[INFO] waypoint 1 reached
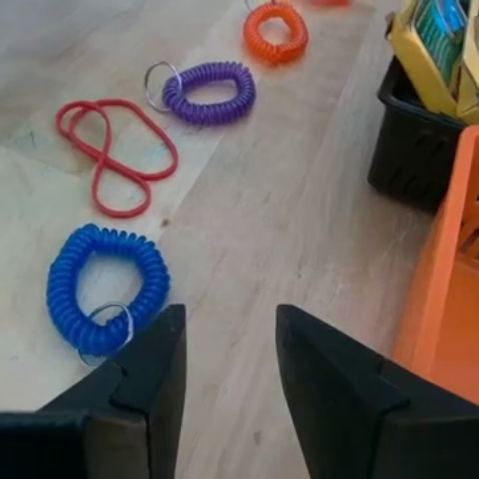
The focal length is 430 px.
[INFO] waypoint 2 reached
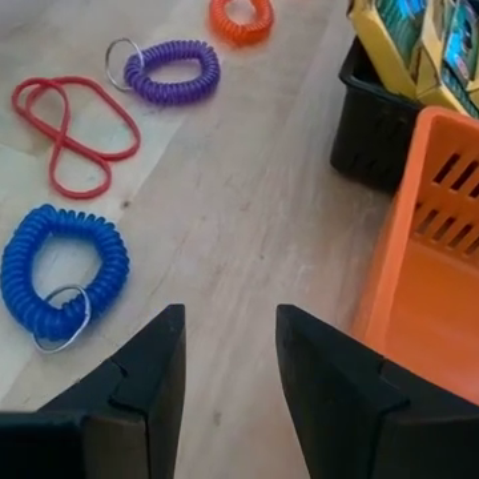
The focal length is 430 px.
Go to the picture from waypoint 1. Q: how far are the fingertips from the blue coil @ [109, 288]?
roughly 0.069 meters
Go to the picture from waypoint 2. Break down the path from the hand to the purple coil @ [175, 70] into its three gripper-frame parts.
I'd say 0.019 meters to the left, 0.065 meters up and 0.158 meters forward.
